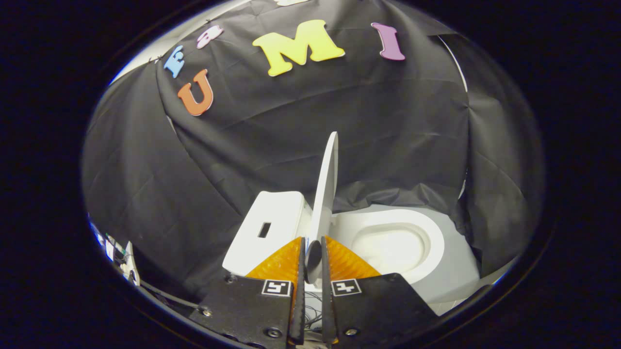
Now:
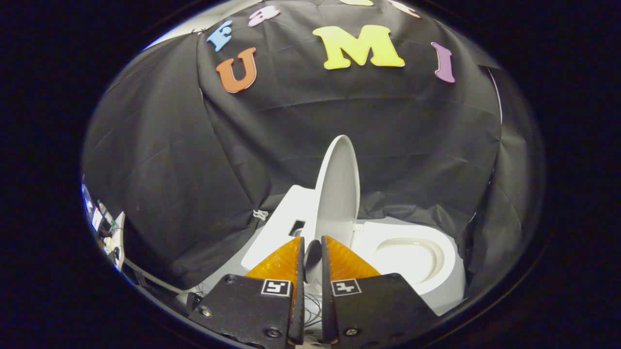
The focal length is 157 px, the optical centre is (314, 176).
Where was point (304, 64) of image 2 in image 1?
[252, 75]
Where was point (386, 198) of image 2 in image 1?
[367, 187]
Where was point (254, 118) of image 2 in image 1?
[222, 135]
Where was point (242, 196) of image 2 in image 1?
[229, 210]
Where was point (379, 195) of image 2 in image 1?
[358, 185]
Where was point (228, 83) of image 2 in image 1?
[191, 107]
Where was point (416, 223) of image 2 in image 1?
[404, 205]
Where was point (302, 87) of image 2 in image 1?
[254, 98]
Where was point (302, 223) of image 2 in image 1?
[269, 224]
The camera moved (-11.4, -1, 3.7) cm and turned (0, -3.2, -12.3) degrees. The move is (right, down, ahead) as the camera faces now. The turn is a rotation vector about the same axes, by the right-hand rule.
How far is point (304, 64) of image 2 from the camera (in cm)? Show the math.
Same point in image 1: (252, 75)
Lens distortion: too large to triangulate
Depth: about 61.2 cm
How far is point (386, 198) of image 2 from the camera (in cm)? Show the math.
Same point in image 1: (367, 187)
Lens distortion: too large to triangulate
Depth: about 111.0 cm
